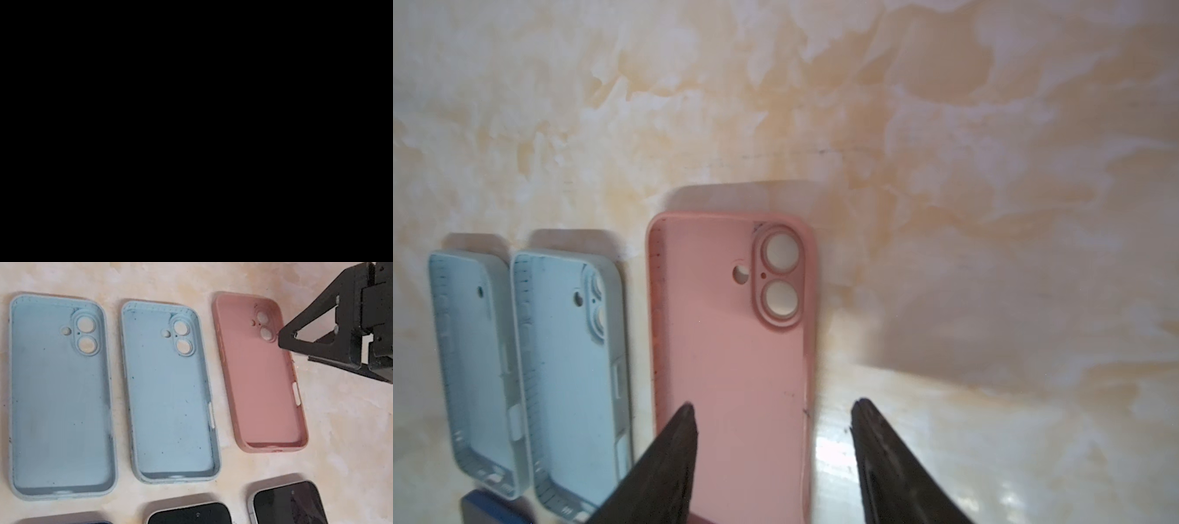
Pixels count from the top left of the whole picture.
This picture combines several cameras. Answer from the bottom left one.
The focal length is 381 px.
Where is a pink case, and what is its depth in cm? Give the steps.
Position in the image: (259, 383)
Edges: (245, 294), (274, 451)
Size in pixels = √((274 − 245)² + (451 − 294)²) = 160 px
True size ≈ 15.4 cm
Distance = focal length × true size ÷ size in pixels = 381 × 15.4 ÷ 160 = 36.7 cm
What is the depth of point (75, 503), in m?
0.270
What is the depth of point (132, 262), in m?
0.354
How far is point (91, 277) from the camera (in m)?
0.333
